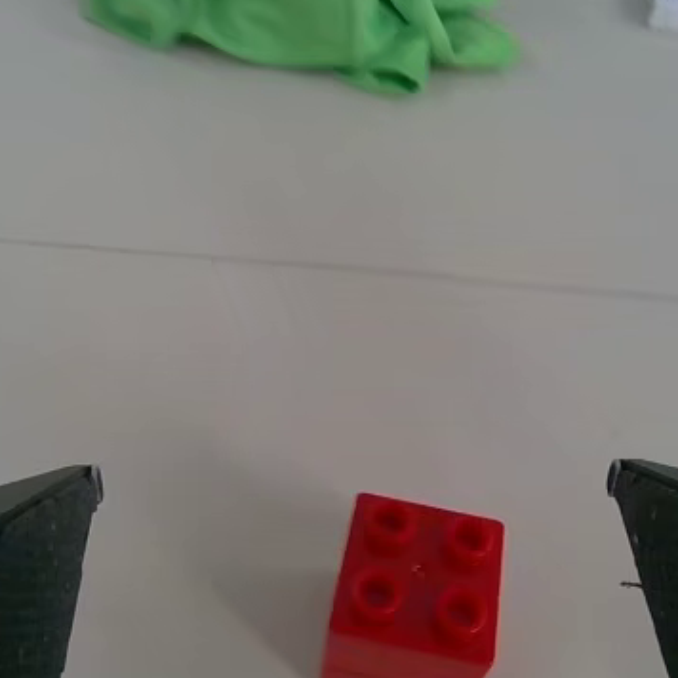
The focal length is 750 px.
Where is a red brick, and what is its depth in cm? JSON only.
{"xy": [414, 608], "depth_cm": 15.3}
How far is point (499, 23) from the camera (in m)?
0.42
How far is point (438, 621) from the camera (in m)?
0.15
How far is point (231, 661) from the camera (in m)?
0.18
